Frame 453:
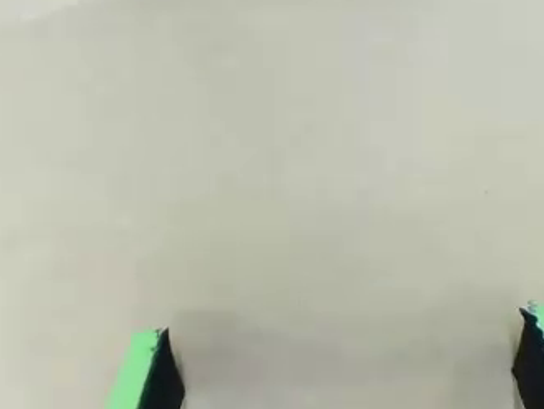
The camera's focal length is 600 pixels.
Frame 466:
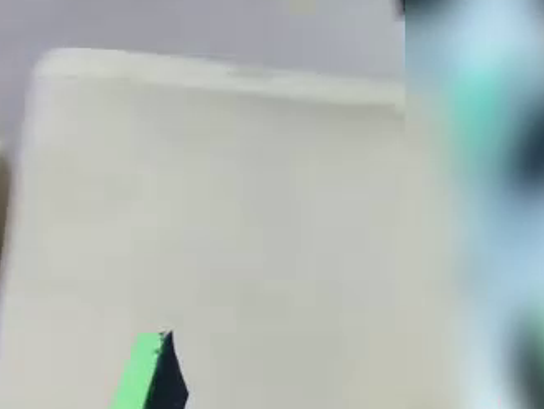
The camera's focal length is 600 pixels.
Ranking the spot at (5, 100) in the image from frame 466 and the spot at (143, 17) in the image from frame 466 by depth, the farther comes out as the spot at (143, 17) in the image from frame 466.
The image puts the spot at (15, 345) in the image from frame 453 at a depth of 0.141 meters.
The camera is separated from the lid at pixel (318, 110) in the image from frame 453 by 0.132 meters.
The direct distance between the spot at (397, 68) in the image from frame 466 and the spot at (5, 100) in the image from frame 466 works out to 0.414 meters.
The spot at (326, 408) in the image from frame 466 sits 0.281 meters from the camera.
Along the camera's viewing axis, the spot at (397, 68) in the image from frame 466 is 0.641 meters out.
